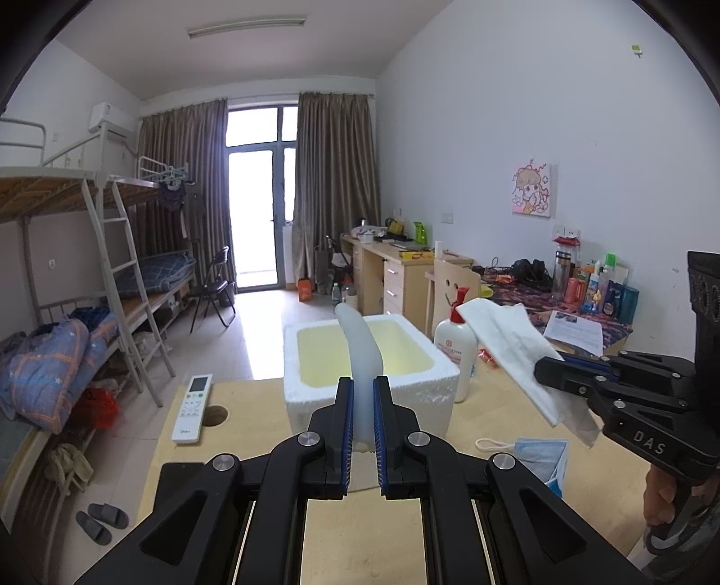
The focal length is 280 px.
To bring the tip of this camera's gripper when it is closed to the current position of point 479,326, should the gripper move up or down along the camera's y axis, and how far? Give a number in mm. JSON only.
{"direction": "up", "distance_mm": 25}

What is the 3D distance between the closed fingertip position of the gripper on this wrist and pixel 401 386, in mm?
126

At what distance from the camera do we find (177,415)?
1.270 feet

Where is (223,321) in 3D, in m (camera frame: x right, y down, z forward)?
(-1.385, 0.085, 2.528)

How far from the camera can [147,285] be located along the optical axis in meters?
2.203

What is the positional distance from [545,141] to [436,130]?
1.210 meters

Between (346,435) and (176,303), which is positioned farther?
(176,303)

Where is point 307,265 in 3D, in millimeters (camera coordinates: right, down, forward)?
(-711, -623, 3505)

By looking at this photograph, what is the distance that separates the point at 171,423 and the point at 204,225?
10.975 ft

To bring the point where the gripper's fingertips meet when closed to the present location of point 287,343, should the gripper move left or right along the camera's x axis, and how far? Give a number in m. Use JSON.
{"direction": "left", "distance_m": 0.090}

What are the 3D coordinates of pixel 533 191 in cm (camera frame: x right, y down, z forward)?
(94.4, -67.0, 120.8)

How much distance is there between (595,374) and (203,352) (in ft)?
7.987

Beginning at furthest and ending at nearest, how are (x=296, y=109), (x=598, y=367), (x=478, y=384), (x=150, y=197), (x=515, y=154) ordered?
(x=296, y=109) > (x=150, y=197) > (x=515, y=154) > (x=478, y=384) > (x=598, y=367)

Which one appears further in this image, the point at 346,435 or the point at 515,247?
the point at 515,247

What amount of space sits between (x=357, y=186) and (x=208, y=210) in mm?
1960

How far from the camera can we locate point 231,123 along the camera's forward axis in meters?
2.773

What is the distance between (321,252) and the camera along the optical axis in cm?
324.3

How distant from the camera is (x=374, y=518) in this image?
256mm

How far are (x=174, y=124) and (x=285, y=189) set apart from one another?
1914 millimetres

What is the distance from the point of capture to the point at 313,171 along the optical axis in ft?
10.419

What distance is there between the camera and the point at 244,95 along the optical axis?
2559mm

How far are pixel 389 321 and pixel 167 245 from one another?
12.193 ft

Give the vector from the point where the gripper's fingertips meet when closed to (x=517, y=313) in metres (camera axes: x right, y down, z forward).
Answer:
(0.120, -0.035, 0.060)

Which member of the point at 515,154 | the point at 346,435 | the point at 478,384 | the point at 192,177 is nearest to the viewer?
the point at 346,435

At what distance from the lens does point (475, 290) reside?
98.6 centimetres

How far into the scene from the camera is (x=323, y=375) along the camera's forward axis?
15.42 inches

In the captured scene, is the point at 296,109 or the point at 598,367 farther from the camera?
the point at 296,109
